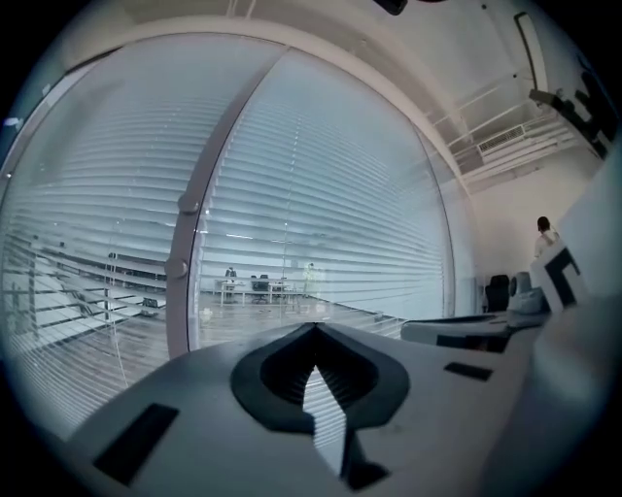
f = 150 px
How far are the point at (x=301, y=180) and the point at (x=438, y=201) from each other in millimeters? Close to 896 mm.
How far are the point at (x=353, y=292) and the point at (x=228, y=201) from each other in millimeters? Close to 329 mm.
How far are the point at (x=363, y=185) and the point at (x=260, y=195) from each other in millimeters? Close to 302 mm.
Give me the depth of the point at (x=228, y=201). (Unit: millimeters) About 245 mm from the camera.
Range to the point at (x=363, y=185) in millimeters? Estimated at 407 mm.
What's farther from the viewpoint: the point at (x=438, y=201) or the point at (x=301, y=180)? The point at (x=438, y=201) is the farther one.
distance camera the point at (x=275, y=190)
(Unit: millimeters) Roughly 289 mm.
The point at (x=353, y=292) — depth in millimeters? 331 mm.
